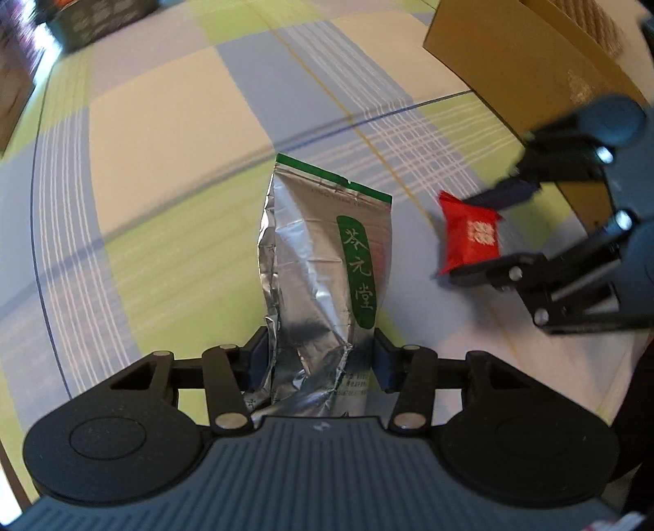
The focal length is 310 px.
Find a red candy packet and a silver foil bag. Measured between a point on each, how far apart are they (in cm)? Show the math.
Red candy packet: at (471, 242), depth ≈ 16.7 cm
Silver foil bag: at (325, 227), depth ≈ 14.4 cm
Difference in the image plane ≈ 8.7 cm
Depth difference = 16.7 - 14.4 = 2.3 cm
Straight-line distance = sqrt(difference in the image plane^2 + depth difference^2) = sqrt(8.7^2 + 2.3^2) = 9.0 cm
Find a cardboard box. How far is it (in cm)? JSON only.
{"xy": [523, 56], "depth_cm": 19.8}
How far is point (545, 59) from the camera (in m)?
0.179
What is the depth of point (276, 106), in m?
0.215
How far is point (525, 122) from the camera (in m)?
0.248
